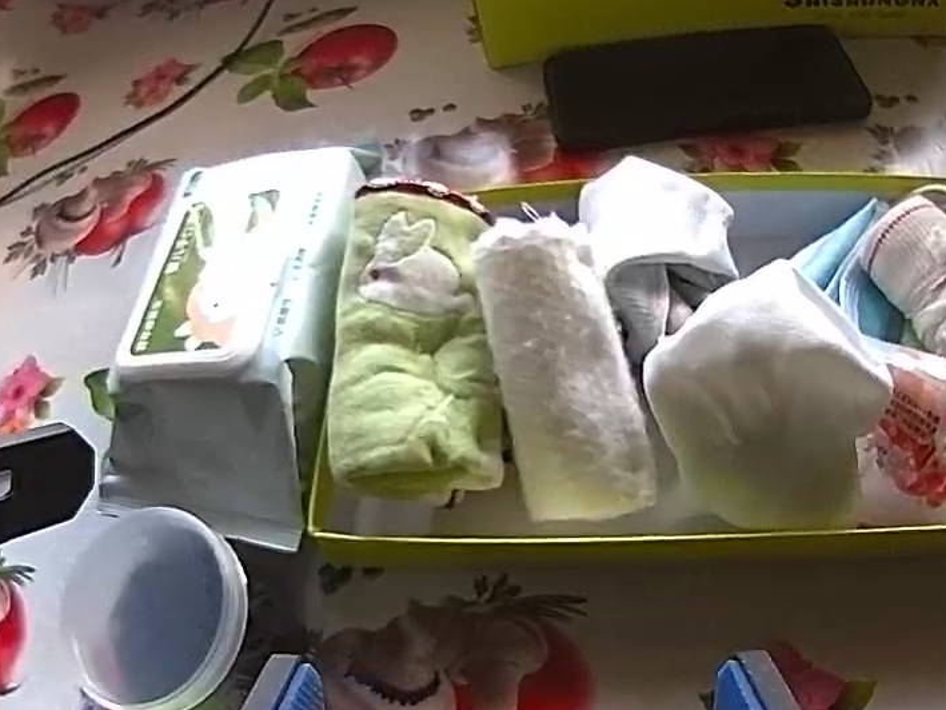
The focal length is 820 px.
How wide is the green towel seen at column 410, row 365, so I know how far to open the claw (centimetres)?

5.3 cm

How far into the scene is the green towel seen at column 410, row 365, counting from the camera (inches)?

10.9 in

